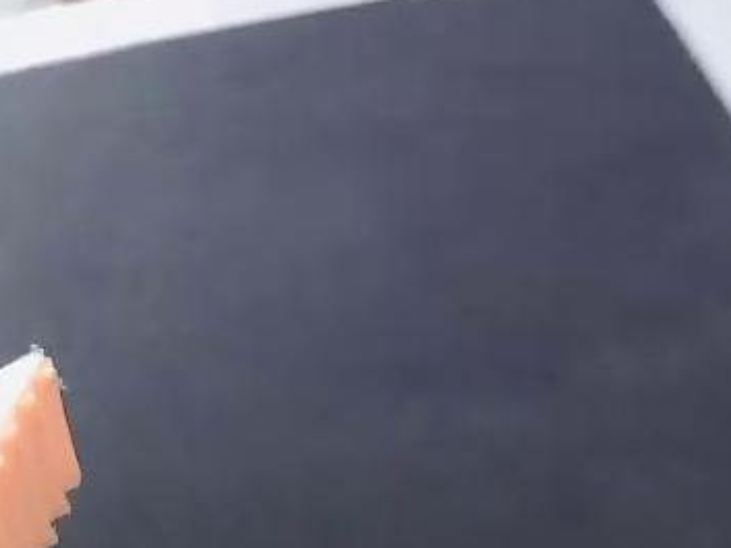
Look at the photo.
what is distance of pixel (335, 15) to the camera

Approximately 923 millimeters

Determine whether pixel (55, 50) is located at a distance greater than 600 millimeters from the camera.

Yes

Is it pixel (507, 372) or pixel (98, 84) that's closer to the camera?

Pixel (507, 372)

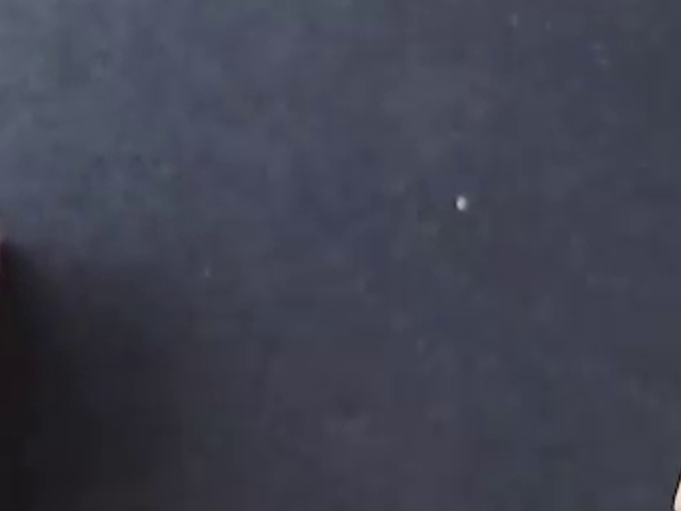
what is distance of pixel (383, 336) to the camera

Approximately 313 millimeters

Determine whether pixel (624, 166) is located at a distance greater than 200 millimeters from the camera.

Yes

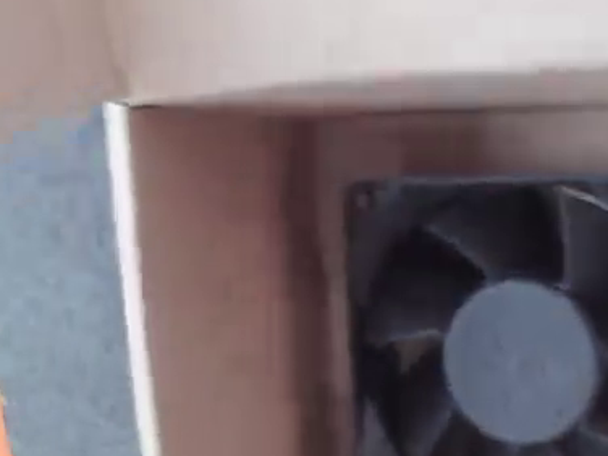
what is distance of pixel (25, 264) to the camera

Approximately 340 millimeters

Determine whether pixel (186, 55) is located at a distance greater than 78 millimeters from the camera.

Yes

